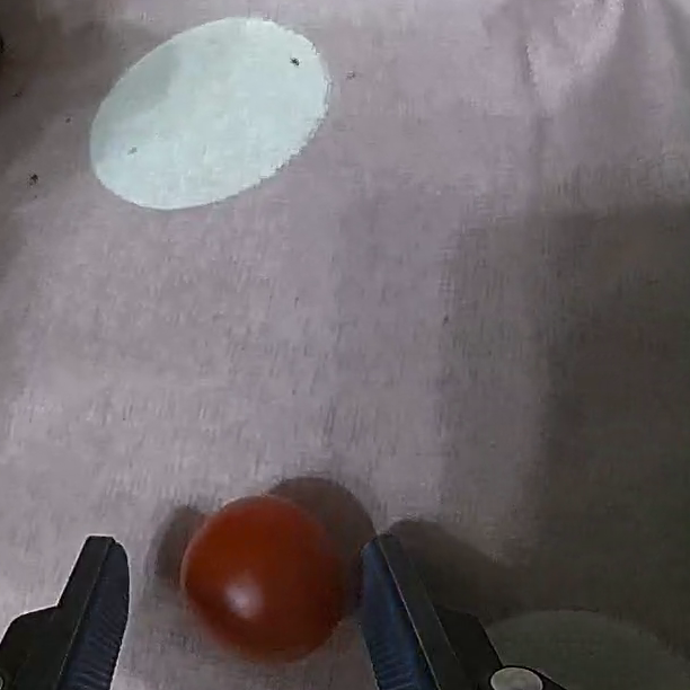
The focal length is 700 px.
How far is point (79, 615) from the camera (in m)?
0.094
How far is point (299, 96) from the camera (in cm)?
17.5
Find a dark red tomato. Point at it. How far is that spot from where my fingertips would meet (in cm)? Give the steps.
Where the fingertips would meet: at (247, 567), depth: about 12.9 cm
Dark red tomato: at (259, 571), depth: about 10.9 cm
Ahead = object depth - fingertip depth = 10.9 - 12.9 = -2.0 cm
Right of the fingertips: about 0.2 cm
Down from the fingertips: about -0.5 cm
Total distance = sqrt(ahead^2 + right^2 + down^2) = sqrt((-2.0)^2 + 0.2^2 + (-0.5)^2) = 2.1 cm
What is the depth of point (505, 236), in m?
0.139
